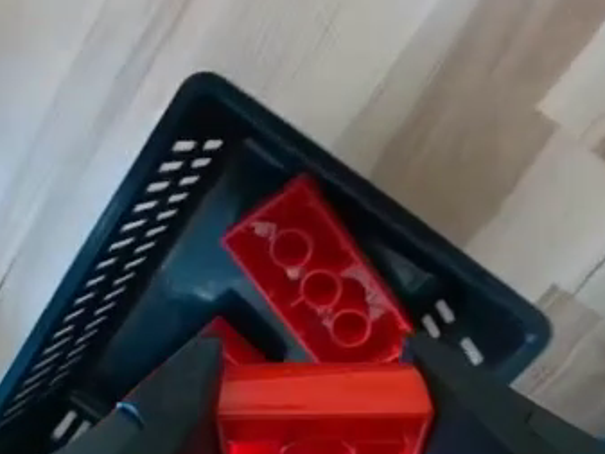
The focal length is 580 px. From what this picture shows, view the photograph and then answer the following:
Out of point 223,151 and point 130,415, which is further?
point 223,151

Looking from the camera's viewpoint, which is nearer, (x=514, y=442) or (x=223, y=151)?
(x=514, y=442)

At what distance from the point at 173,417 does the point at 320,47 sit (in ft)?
0.482

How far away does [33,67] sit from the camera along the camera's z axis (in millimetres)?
197

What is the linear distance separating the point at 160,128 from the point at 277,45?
64 mm

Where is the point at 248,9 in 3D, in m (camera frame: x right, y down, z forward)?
(-0.018, -0.069, 0.189)

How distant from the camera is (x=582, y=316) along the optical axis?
20.9 cm

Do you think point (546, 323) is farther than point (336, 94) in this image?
No

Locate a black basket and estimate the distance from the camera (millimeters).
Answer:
(112,323), 210 millimeters

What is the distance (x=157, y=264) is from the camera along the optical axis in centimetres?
20.7

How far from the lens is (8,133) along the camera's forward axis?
203mm

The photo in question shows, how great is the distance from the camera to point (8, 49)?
0.196 m

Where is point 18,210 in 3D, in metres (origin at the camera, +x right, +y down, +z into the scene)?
(-0.106, -0.006, 0.211)

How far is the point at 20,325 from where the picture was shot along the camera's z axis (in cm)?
22.1

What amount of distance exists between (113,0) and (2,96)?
0.053 metres

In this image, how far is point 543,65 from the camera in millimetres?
189

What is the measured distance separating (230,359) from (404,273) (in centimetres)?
6.7

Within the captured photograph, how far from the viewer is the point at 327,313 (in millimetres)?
189
